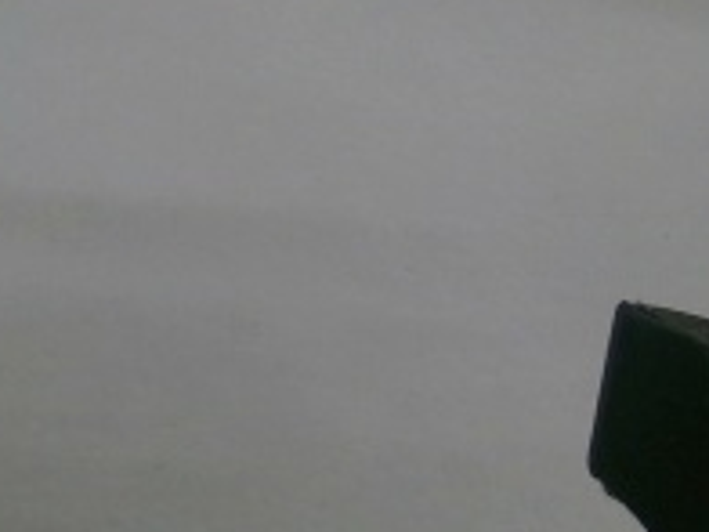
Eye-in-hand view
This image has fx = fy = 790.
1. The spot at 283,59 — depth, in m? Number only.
0.21
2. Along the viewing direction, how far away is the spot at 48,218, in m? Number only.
0.15
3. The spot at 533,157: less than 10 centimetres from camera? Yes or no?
no
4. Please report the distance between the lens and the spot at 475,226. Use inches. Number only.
7
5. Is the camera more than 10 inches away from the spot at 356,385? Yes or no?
no
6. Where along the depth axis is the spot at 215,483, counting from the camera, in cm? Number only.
13
